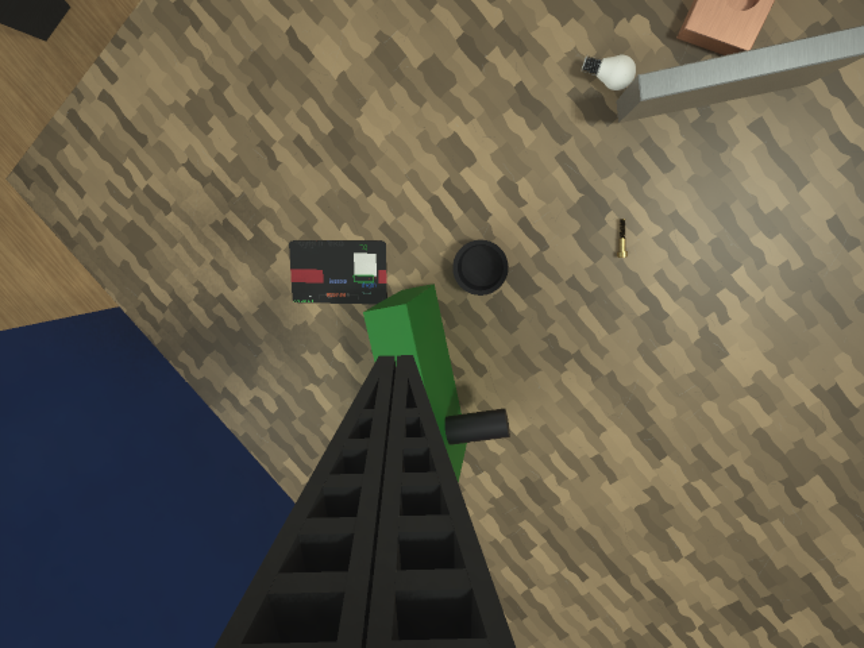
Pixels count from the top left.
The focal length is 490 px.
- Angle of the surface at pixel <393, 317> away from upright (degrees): 90
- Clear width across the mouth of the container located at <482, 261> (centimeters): 3.5
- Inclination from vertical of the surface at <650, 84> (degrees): 90
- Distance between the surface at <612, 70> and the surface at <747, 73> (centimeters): 8.5
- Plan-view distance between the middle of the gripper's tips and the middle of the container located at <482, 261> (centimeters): 1.4
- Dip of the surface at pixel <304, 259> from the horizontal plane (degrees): 0
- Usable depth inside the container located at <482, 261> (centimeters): 1.8
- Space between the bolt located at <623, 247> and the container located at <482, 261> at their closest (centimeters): 8.4
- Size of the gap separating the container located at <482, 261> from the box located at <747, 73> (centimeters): 12.4
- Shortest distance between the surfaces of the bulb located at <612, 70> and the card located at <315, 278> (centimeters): 19.4
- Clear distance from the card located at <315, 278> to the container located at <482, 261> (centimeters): 6.0
